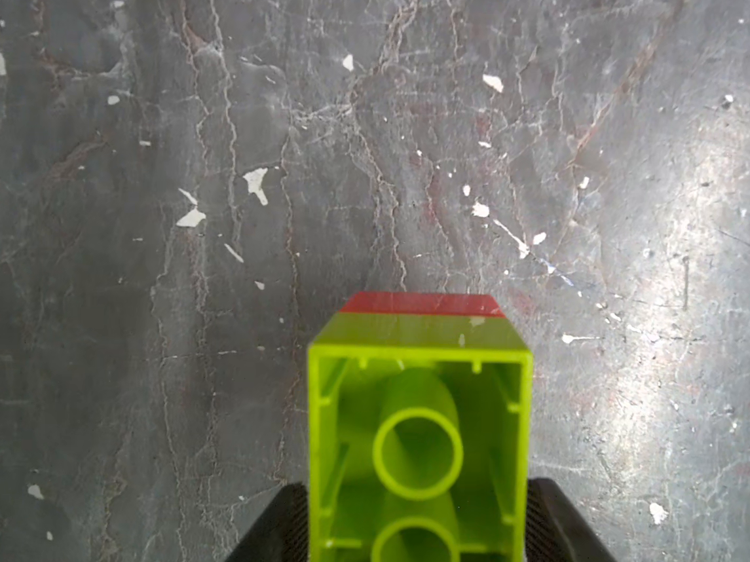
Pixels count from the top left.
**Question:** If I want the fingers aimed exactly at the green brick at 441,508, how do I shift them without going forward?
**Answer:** right 0.4cm; up 2.0cm

